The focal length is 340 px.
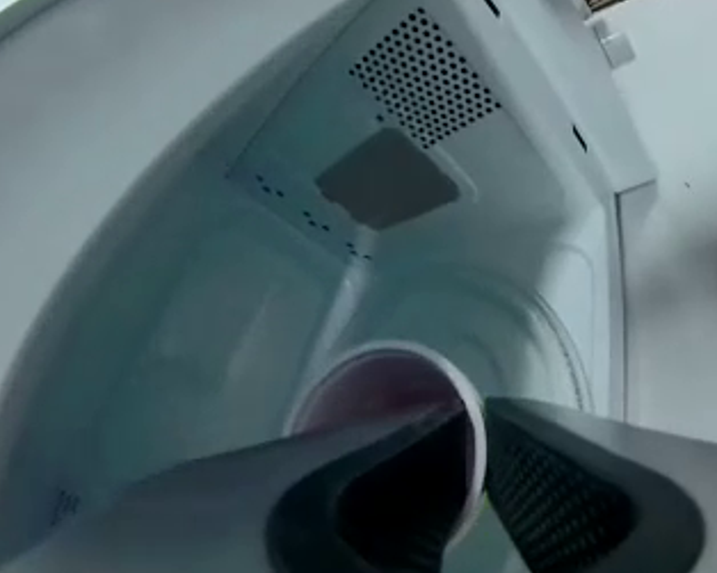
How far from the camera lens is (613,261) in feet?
0.544

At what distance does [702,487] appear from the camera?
0.038 metres

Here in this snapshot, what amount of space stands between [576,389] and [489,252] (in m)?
0.119

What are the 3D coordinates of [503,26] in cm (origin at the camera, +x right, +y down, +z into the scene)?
(6.5, -13.2, 13.2)

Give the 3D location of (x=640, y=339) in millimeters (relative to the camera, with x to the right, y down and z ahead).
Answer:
(168, 39, 164)

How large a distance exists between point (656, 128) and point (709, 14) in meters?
0.229

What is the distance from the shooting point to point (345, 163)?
9.51 inches

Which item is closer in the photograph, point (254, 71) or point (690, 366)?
point (254, 71)

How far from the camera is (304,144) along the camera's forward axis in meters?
0.242

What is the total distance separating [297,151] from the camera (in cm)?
25.1

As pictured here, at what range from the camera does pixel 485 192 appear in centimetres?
20.8

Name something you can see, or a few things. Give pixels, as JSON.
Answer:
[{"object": "cup", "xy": [375, 393]}]

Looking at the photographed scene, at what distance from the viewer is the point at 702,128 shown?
0.546ft

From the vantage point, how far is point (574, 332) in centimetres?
16.1

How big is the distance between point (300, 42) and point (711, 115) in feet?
1.061

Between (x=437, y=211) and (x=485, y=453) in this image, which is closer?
(x=485, y=453)

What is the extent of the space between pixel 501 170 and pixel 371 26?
11.0 cm

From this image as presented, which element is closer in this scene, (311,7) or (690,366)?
(311,7)
